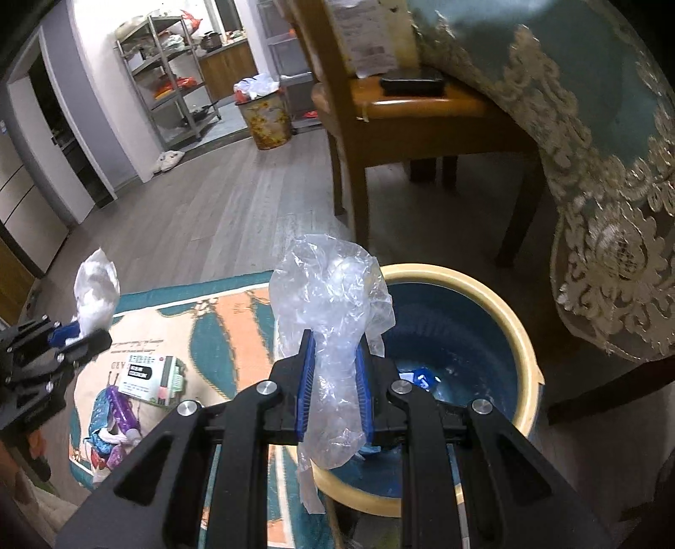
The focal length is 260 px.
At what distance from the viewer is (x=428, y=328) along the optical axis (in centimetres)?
33.6

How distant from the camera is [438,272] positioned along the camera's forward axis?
0.896ft

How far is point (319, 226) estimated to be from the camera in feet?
2.473

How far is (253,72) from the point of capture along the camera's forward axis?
2.286 m

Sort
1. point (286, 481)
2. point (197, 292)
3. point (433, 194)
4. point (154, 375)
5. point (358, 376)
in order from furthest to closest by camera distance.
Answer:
point (433, 194) > point (197, 292) > point (154, 375) > point (286, 481) > point (358, 376)

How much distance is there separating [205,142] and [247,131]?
0.397 m

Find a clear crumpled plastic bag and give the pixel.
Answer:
(333, 296)

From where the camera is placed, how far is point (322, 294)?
0.376ft

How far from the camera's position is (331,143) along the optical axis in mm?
595

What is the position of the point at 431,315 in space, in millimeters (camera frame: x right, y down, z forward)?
(125, 50, 315)

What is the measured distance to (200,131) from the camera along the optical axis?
1805 mm

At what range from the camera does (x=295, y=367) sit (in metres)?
0.090

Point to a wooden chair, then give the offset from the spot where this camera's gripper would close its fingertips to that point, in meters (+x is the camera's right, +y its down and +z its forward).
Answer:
(422, 110), offset (0.100, -0.228, 0.113)

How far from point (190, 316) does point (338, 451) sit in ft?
1.084

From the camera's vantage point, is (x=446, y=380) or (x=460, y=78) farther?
(x=446, y=380)

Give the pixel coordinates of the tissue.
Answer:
[95, 292]

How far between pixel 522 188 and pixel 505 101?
0.845ft

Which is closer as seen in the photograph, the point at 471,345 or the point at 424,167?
the point at 471,345

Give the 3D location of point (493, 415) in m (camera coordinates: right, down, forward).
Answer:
(0.049, 0.043, 0.060)

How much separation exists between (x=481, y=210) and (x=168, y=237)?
1.163 meters

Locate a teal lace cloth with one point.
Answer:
[591, 127]

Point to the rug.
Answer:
(220, 321)
